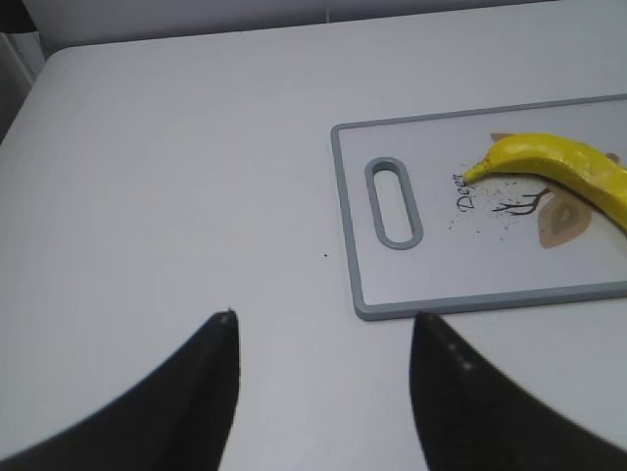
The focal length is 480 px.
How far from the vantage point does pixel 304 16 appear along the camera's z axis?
655 mm

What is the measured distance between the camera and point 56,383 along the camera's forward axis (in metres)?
0.355

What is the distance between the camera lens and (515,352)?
34.7cm

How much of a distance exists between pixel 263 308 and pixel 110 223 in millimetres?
177

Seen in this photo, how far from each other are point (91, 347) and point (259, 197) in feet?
0.617

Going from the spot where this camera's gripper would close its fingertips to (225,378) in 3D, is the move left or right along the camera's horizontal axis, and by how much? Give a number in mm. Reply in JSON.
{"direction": "left", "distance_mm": 22}

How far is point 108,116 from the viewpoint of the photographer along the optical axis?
0.550m

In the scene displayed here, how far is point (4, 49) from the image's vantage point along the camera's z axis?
0.625 m

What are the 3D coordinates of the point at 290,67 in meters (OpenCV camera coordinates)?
(-0.031, -0.187, 0.585)

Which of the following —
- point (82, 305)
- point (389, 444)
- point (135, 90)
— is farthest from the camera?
point (135, 90)

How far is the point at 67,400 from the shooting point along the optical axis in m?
0.347

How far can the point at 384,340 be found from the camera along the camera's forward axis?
36.0 cm

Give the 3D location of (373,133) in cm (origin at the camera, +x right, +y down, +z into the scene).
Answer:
(5.9, -9.0, 49.4)

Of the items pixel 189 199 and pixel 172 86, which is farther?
pixel 172 86

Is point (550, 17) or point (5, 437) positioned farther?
point (550, 17)

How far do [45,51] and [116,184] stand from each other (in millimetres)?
315

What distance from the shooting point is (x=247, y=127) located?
0.522 meters

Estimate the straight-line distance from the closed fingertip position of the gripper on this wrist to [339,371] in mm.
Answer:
240

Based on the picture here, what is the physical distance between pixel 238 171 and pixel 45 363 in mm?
232

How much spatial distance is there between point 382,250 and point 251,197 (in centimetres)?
13.8

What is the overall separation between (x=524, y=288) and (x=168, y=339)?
0.277 metres

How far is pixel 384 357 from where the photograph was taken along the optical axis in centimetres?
35.1

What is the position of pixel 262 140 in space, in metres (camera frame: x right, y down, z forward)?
(-0.057, -0.085, 0.506)

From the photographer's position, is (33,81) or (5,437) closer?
(5,437)

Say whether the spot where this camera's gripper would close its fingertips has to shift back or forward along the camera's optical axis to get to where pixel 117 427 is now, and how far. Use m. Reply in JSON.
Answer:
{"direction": "back", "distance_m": 0.050}

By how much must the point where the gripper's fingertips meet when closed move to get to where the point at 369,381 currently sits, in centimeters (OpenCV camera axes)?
(3.6, 8.0, 22.1)

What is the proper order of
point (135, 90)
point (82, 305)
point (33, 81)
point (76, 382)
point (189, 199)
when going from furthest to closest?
point (33, 81) > point (135, 90) > point (189, 199) > point (82, 305) > point (76, 382)
